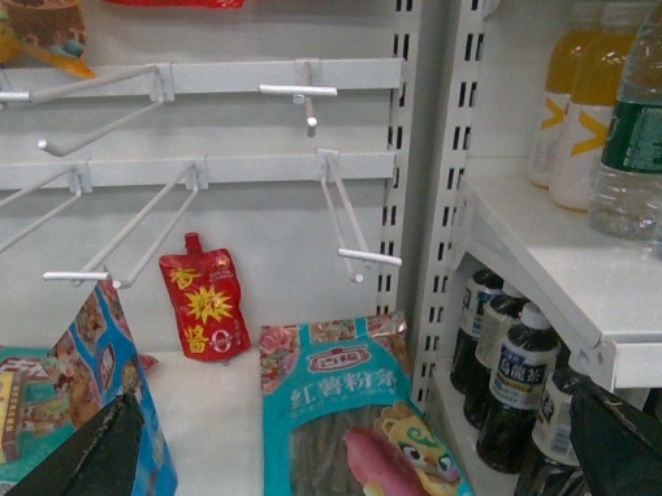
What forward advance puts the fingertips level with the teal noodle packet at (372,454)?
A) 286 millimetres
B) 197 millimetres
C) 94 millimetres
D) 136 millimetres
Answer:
A
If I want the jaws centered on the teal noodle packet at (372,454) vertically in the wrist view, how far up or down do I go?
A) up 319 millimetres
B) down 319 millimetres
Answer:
B
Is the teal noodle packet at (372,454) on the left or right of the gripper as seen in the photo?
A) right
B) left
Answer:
A
